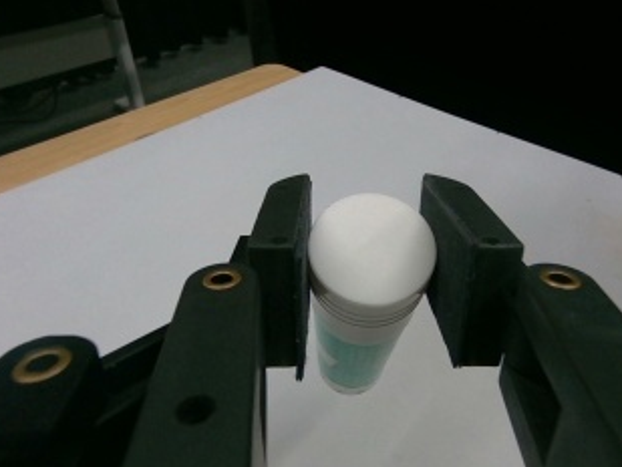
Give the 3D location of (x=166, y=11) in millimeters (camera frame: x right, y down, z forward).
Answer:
(-694, -1072, 2134)

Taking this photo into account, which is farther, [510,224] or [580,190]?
[580,190]

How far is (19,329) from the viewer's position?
271 millimetres

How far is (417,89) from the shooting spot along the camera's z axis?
106.3 cm

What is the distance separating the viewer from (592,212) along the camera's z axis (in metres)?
0.354

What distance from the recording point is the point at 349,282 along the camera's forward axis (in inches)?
3.75

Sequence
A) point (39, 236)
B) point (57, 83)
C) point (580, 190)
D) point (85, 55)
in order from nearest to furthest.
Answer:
point (39, 236), point (580, 190), point (85, 55), point (57, 83)

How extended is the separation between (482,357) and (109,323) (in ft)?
0.810

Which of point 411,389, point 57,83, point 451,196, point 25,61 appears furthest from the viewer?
point 57,83

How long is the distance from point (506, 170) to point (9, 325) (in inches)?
15.85

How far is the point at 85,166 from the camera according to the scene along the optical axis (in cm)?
40.2

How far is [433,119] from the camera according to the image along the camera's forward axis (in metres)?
0.470

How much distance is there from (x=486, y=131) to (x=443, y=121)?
1.81 inches

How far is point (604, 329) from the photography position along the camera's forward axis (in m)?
0.060

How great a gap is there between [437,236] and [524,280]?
0.081ft

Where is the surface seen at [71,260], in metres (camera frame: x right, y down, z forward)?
(-0.166, 0.019, 0.313)

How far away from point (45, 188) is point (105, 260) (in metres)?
0.117

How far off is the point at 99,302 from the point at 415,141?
0.314 m

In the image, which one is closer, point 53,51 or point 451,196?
point 451,196

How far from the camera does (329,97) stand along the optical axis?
50.9 centimetres

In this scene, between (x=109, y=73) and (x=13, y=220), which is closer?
(x=13, y=220)

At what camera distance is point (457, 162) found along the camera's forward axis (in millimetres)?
407

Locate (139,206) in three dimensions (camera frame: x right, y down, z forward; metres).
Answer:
(-0.136, -0.022, 0.358)
